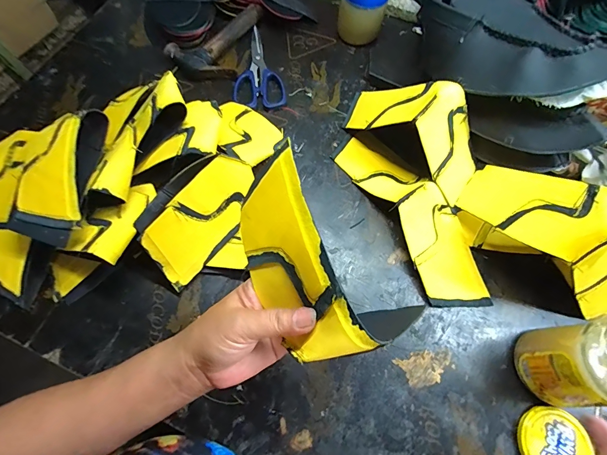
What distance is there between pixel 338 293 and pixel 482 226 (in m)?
0.302

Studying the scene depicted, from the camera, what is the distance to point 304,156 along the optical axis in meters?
0.490

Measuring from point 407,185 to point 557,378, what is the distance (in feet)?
0.862

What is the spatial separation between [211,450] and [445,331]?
0.916 feet

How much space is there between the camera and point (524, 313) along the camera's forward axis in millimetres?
407

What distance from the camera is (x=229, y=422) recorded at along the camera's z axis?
1.151 ft

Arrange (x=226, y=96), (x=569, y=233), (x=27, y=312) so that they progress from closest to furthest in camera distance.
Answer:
(x=569, y=233) < (x=27, y=312) < (x=226, y=96)

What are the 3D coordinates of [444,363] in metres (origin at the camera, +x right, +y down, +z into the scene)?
(0.159, 0.154, 0.380)

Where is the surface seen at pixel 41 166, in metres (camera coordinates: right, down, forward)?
(-0.282, -0.066, 0.363)

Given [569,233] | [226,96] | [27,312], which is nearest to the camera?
[569,233]

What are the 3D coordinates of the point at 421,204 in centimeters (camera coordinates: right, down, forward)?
(14.8, -2.8, 42.1)

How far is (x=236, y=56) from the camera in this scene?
1.857 ft

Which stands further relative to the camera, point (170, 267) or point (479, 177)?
point (479, 177)

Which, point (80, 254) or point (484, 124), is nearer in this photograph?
point (80, 254)

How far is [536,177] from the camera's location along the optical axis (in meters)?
0.392

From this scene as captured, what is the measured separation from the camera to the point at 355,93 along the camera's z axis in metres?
0.541

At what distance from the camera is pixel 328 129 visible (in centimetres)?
51.2

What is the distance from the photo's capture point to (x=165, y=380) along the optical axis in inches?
10.51

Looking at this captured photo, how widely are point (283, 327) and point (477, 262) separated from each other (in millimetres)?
300

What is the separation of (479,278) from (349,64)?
0.399 m

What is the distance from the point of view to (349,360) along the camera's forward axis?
0.381m

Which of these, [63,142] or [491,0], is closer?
[63,142]

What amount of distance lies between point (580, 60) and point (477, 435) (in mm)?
405
